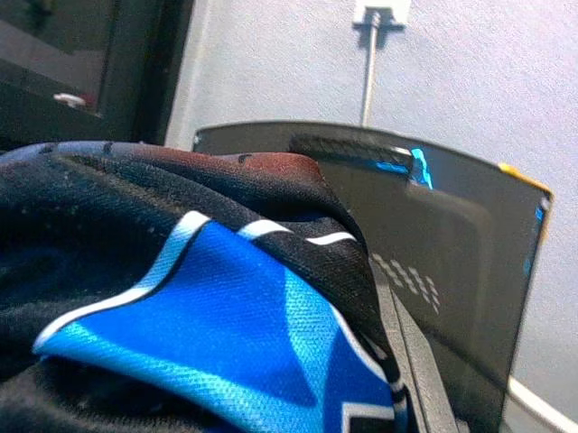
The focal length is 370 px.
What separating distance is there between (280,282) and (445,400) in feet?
0.129

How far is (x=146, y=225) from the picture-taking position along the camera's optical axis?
0.061m

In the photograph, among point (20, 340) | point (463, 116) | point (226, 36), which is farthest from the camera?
point (226, 36)

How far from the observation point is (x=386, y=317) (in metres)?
0.078

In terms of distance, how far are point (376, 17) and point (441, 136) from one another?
21.2 cm

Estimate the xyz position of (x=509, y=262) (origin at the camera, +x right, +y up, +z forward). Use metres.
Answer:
(0.214, -0.048, 0.353)

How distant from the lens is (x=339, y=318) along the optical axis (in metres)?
0.063

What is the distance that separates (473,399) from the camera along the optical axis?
351mm

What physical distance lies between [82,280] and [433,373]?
6.8cm

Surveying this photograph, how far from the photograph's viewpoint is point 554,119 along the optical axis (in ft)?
1.716

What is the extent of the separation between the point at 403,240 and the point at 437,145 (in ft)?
0.351

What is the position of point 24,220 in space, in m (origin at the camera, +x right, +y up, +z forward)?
(-0.046, -0.001, 0.063)

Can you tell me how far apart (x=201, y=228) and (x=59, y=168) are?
2.8cm

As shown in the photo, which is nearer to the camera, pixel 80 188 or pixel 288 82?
pixel 80 188

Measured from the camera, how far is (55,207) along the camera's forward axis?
6.2 cm

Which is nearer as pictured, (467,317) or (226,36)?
(467,317)

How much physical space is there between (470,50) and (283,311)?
63.0 centimetres

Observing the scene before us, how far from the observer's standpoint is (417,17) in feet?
1.907

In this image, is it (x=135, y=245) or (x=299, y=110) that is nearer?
(x=135, y=245)

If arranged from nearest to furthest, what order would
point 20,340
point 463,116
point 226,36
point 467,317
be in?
point 20,340 → point 467,317 → point 463,116 → point 226,36

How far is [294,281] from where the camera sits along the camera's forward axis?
0.204 feet

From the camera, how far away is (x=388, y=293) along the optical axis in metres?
0.086

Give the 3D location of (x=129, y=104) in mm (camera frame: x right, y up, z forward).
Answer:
(-278, 189, 634)
